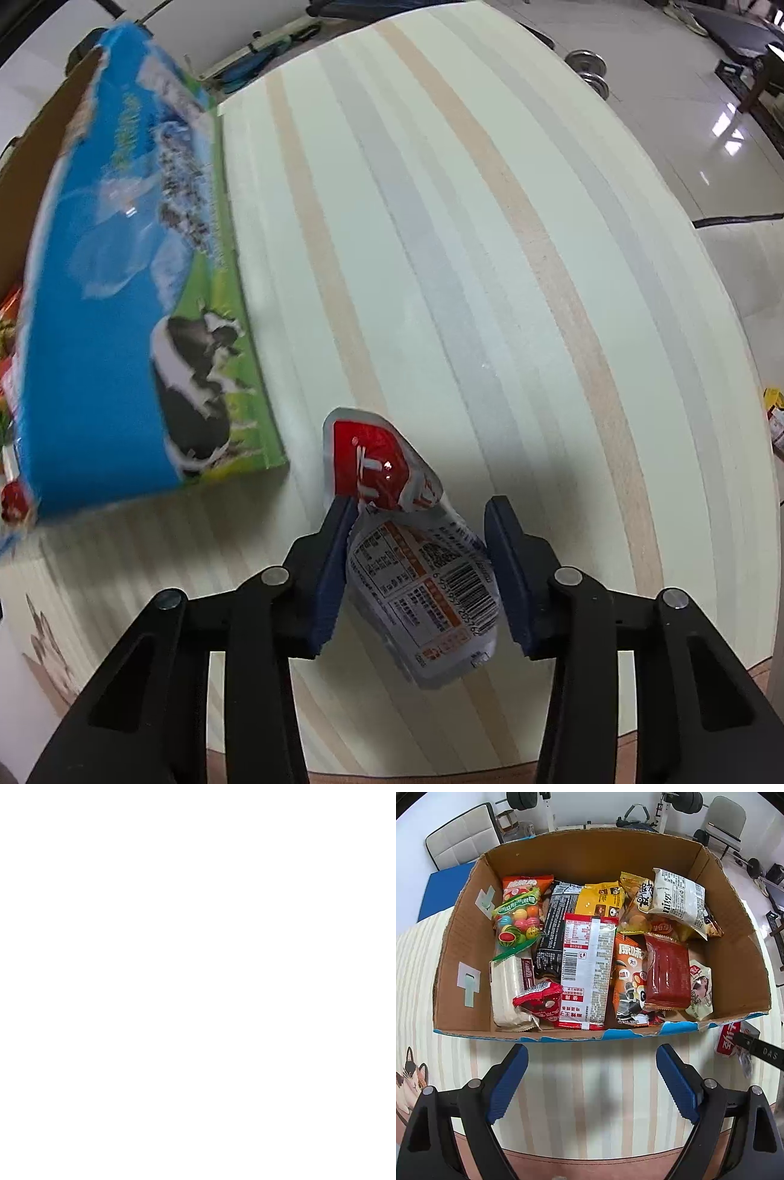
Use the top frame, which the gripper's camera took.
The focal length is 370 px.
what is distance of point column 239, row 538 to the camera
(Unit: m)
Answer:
The depth is 0.165 metres.
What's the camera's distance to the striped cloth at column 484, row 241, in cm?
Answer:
Approximately 14.7 centimetres.
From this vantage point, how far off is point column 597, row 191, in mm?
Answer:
I'd say 136 millimetres.
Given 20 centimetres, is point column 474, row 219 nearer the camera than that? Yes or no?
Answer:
Yes
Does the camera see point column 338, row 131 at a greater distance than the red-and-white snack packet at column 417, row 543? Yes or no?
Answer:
Yes
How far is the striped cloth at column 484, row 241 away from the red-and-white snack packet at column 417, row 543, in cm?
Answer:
Roughly 12.1 centimetres in a straight line.
